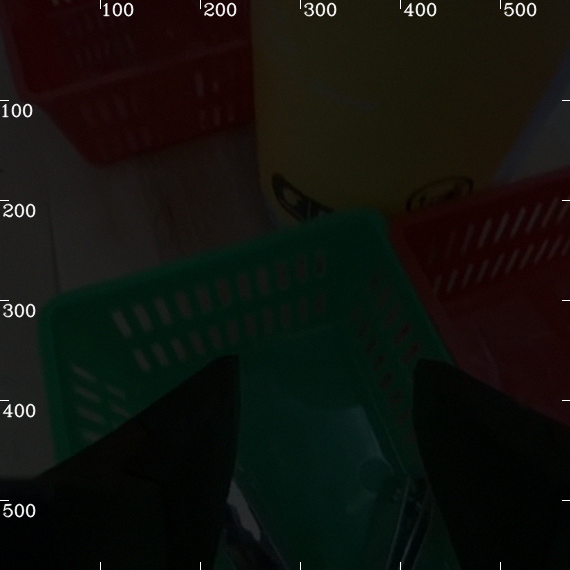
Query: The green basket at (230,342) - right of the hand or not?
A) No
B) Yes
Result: A
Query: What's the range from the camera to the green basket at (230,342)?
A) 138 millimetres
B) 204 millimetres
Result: B
